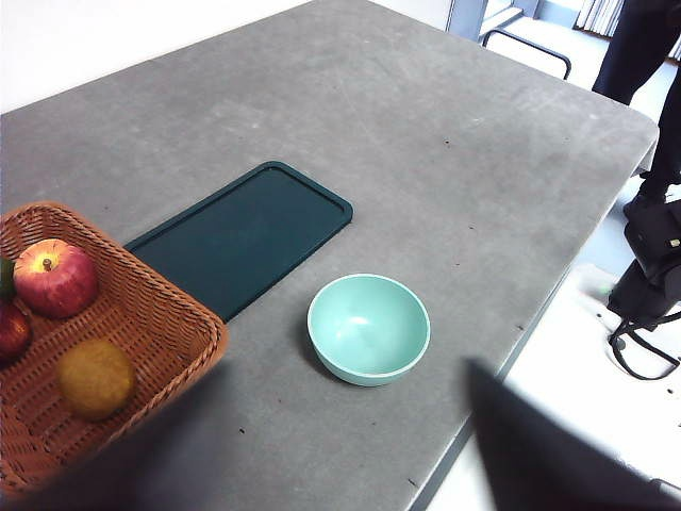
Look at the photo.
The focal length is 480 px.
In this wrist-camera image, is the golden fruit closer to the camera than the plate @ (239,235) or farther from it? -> Closer
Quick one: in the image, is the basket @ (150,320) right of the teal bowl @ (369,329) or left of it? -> Left
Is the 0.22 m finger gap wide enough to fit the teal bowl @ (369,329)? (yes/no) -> Yes
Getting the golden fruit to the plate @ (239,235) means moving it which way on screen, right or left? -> Right
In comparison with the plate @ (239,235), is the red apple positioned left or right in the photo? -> Left
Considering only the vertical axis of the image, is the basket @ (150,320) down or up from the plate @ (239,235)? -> Down
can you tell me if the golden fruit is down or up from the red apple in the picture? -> Down
